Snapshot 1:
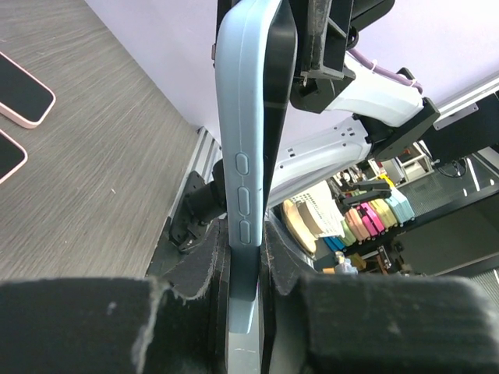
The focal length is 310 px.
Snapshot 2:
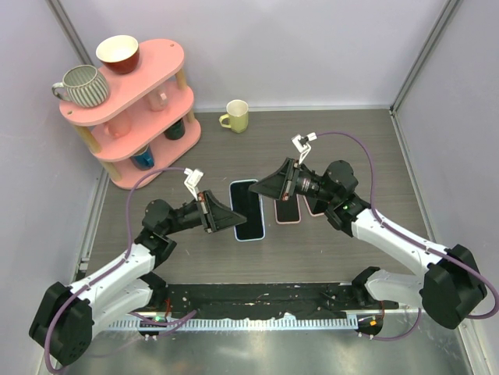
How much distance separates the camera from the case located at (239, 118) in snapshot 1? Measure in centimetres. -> 8.0
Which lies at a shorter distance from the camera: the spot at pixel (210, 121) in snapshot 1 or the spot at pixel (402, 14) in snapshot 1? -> spot at pixel (402, 14) in snapshot 1
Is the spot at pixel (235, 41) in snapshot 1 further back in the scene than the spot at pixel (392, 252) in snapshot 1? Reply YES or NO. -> NO
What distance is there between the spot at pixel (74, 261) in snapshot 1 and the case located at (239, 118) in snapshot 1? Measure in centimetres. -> 32.8
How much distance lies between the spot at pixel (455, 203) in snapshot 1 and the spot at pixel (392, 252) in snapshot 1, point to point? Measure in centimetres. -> 110.0
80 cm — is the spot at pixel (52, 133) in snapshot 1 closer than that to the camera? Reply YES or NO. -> YES
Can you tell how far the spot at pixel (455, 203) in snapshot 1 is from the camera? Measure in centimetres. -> 419.6
